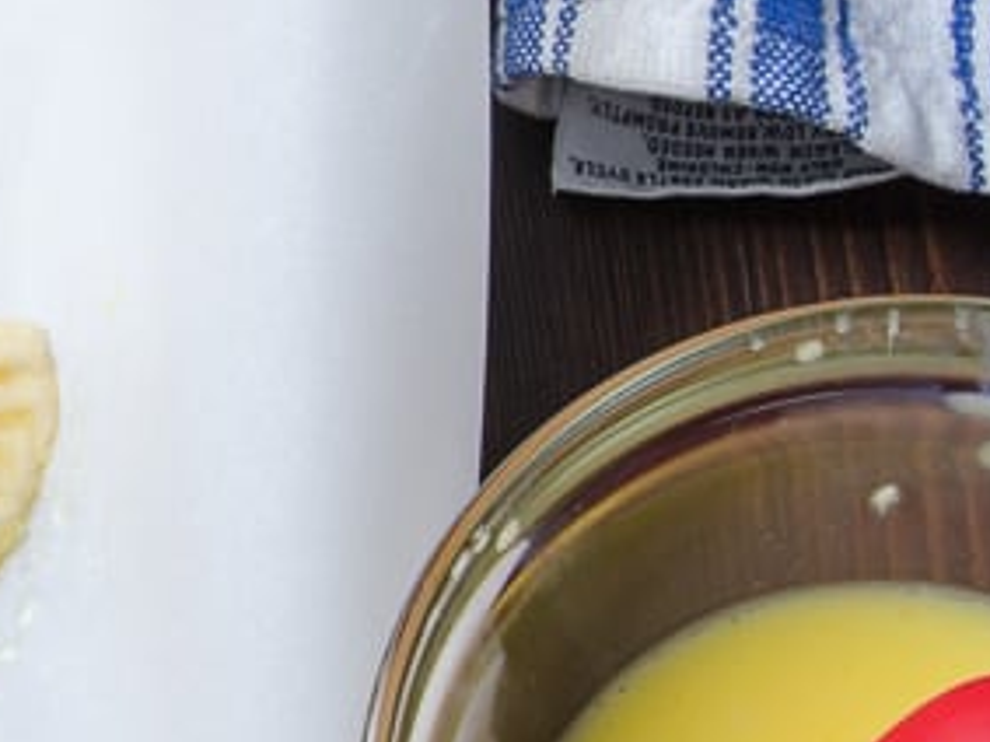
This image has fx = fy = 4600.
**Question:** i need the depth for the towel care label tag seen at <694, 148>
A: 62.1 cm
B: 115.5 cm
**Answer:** A

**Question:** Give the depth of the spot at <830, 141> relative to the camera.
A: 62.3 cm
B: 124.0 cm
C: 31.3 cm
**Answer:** A

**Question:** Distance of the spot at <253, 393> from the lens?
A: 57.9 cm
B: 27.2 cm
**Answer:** A

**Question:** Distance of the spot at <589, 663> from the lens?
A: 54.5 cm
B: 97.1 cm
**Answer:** A

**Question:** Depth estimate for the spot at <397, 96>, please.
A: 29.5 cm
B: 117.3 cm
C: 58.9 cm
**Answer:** C

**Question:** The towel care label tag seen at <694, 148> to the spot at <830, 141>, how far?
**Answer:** 1.9 cm

